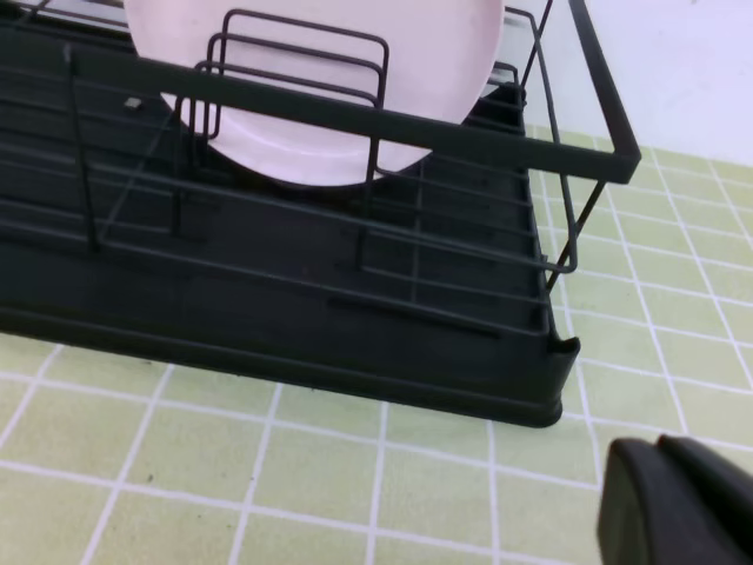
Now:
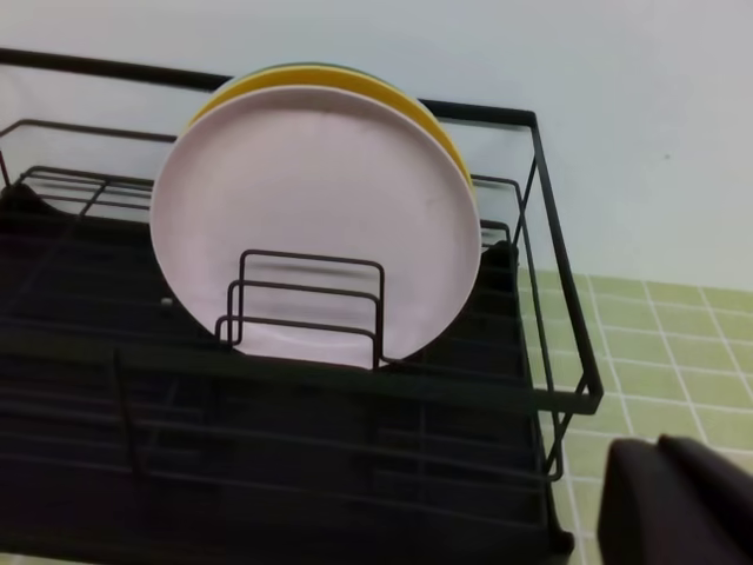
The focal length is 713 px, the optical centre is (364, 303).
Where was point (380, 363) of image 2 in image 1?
[374, 175]
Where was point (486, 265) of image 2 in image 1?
[492, 98]
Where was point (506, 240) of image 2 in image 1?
[514, 82]
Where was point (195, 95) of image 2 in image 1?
out of view
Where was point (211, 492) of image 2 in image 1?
[177, 276]
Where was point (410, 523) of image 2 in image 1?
[397, 325]
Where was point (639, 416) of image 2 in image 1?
[643, 261]
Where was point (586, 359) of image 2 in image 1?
[619, 136]
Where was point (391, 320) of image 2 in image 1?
hidden
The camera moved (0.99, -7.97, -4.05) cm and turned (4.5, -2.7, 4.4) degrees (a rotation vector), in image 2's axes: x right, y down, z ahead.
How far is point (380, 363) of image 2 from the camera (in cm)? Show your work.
In image 1: (374, 175)
Lens distortion: small
With the camera's turn undone = (374, 175) rotated by (-4.5, 2.7, -4.4) degrees = (400, 230)
Shift in y = 230 - 363 = -133 px
Pixels from centre = 230 - 303 = -73 px
Depth = (focal length * move down - pixels from centre * move ahead) / shift = (713 * (-7.97) - (-73) * (-4.05)) / (-133) = (-5682.61 - 295.65) / (-133) = -5978.26 / (-133) = 44.9 cm
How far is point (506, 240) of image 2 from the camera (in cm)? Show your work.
In image 1: (514, 82)
Lens distortion: small
With the camera's turn undone = (514, 82) rotated by (-4.5, 2.7, -4.4) degrees = (531, 128)
Shift in y = 128 - 240 = -112 px
Pixels from centre = 128 - 303 = -175 px
Depth = (focal length * move down - pixels from centre * move ahead) / shift = (713 * (-7.97) - (-175) * (-4.05)) / (-112) = (-5682.61 - 708.75) / (-112) = -6391.36 / (-112) = 57.1 cm
